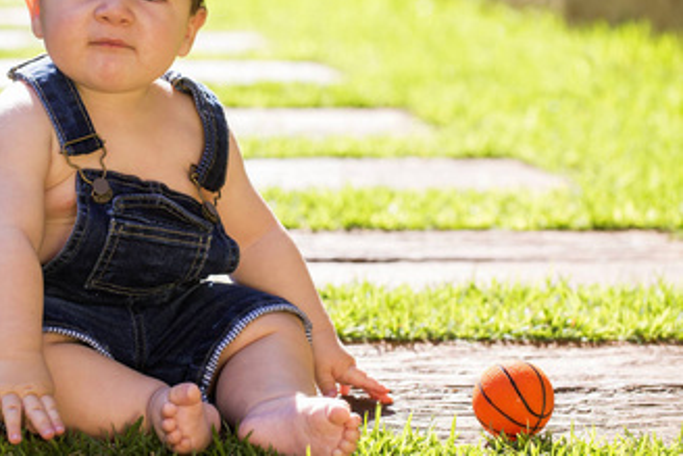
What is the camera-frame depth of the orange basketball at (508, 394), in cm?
323.7
